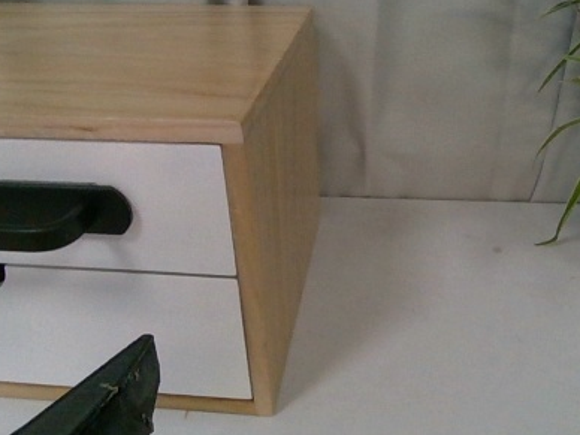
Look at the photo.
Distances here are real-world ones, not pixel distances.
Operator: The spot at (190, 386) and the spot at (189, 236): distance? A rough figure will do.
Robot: It's about 12 centimeters.
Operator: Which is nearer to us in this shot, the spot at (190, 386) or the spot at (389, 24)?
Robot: Pretty sure it's the spot at (190, 386).
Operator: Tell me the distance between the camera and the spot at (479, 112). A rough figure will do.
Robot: Somewhere near 55 centimeters.
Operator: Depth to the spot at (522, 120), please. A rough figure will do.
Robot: Approximately 55 centimeters.
